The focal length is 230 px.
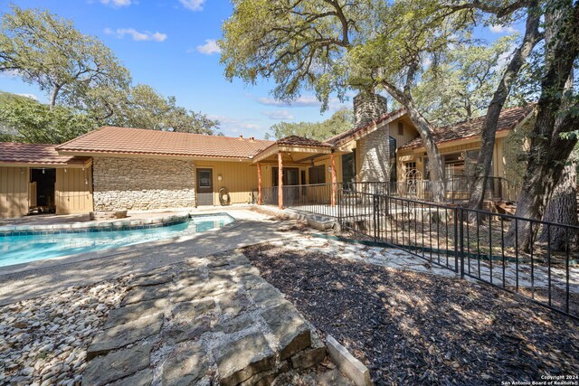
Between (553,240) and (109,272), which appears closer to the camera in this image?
(109,272)

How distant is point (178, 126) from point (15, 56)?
1046 centimetres

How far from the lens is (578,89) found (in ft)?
13.2

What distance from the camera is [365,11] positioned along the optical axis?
972 cm

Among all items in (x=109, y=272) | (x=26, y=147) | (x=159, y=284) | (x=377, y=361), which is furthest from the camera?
(x=26, y=147)

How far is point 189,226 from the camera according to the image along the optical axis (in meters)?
8.40

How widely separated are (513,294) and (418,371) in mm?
1803

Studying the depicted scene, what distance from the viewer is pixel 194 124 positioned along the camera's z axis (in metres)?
23.3

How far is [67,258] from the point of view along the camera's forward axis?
13.0ft

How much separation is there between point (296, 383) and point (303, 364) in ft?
0.47

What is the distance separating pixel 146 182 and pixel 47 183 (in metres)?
6.38

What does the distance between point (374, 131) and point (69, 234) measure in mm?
12575

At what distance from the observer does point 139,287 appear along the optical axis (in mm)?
2658

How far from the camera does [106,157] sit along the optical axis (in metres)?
10.5

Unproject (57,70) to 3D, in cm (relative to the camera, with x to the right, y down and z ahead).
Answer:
(-1610, -847, 1574)

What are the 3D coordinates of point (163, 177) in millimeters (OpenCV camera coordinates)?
(-6508, -793, 11703)

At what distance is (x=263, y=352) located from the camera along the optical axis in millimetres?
1593

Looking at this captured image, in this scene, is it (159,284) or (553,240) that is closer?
(159,284)

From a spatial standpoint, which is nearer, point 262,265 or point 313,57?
point 262,265

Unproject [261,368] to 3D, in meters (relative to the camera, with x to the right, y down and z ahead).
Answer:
(-0.18, 1.17, 1.52)

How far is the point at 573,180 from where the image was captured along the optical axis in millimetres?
5094

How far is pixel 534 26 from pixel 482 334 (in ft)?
31.8

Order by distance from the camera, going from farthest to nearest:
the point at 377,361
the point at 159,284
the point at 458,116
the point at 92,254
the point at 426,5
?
the point at 458,116 > the point at 426,5 > the point at 92,254 > the point at 159,284 > the point at 377,361
